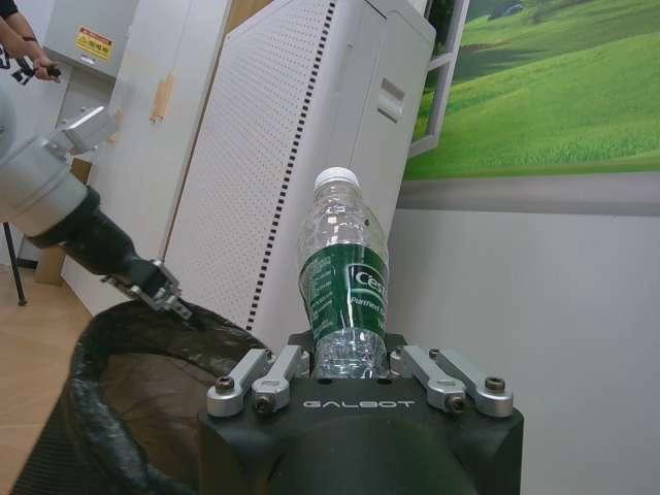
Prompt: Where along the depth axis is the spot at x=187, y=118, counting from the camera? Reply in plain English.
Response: It's 1226 mm away.

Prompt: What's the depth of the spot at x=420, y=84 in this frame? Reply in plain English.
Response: It's about 909 mm away.

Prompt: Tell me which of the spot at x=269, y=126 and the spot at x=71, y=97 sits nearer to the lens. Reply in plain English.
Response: Looks like the spot at x=269, y=126.

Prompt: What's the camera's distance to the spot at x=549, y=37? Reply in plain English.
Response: Roughly 942 mm from the viewpoint.

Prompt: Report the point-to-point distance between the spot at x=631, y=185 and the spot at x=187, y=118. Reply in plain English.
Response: Roughly 1139 mm.

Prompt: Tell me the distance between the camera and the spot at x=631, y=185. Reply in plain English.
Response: It's roughly 755 mm from the lens.

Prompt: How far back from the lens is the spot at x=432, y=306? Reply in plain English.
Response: 1027 mm, roughly.

